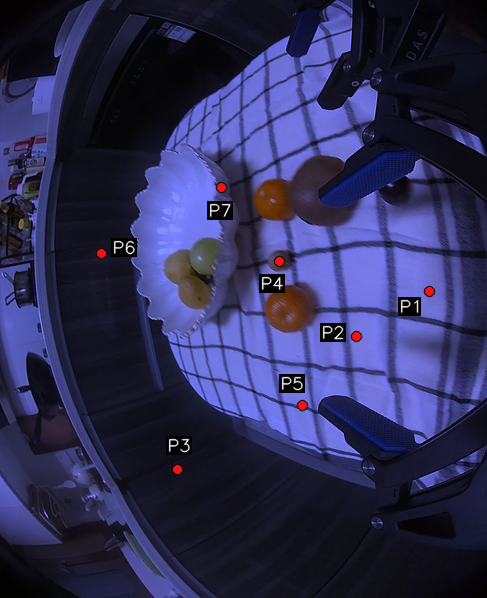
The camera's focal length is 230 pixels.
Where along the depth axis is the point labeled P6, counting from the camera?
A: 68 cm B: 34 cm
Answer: A
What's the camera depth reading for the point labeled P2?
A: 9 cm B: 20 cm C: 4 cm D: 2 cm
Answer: B
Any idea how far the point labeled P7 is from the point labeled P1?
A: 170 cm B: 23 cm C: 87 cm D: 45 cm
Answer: B
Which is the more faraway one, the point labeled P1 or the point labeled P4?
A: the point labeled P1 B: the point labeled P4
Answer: B
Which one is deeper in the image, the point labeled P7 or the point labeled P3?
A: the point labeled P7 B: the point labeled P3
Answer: B
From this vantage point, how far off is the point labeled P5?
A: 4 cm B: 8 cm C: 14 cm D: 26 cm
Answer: D
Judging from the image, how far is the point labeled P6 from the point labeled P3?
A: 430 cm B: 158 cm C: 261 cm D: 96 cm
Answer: D
